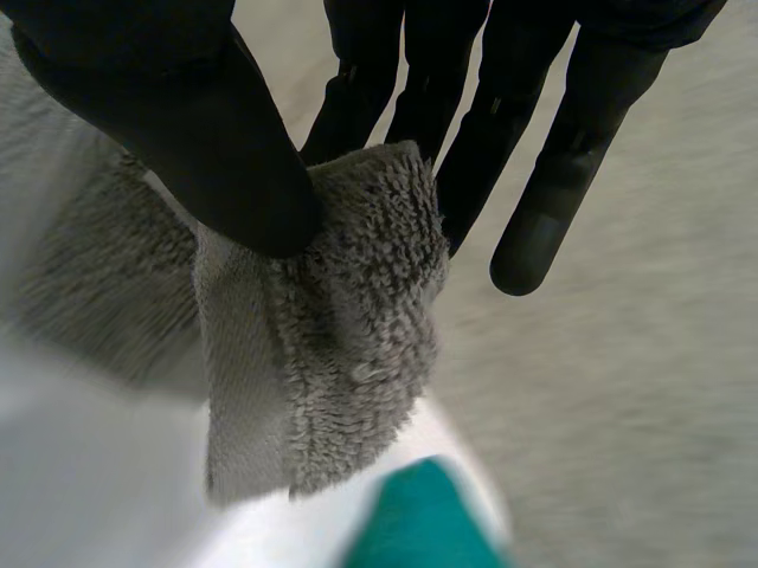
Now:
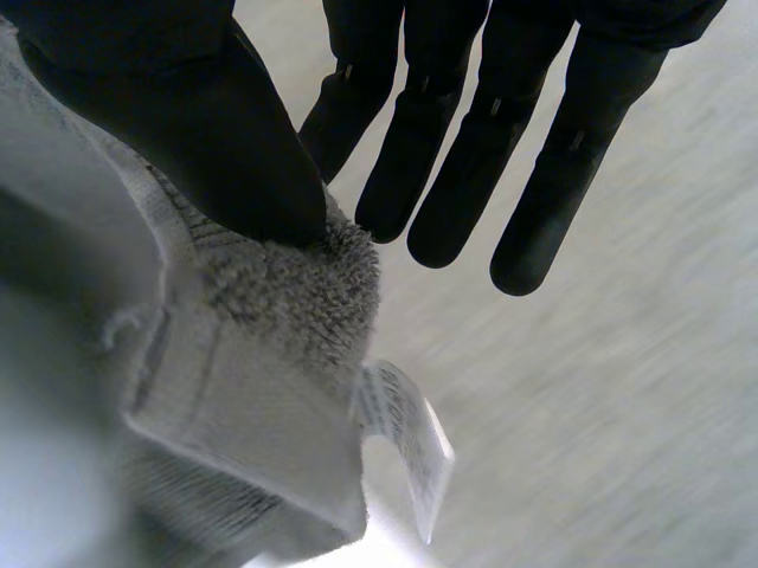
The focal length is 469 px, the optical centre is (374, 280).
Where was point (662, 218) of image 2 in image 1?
[748, 140]
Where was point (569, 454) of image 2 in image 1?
[590, 351]
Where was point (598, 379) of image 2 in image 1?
[636, 289]
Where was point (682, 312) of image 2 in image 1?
[738, 239]
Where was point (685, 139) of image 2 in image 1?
out of view
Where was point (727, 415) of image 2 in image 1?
[751, 341]
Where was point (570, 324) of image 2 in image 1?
[622, 234]
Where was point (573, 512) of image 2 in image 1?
[582, 400]
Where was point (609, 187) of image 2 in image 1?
[701, 100]
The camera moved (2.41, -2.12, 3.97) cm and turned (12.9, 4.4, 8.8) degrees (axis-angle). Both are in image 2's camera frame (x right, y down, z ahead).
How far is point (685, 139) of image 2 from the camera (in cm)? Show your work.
In image 1: out of view, so can't triangulate
Depth ≈ 52.8 cm
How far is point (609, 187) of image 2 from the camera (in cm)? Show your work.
In image 1: (701, 100)
Lens distortion: small
Corrected for the turn = (701, 100) rotated by (-12.9, -4.4, -8.8) degrees = (611, 179)
Shift in y = 179 - 187 = -8 px, too small to triangulate
Depth ≈ 54.2 cm
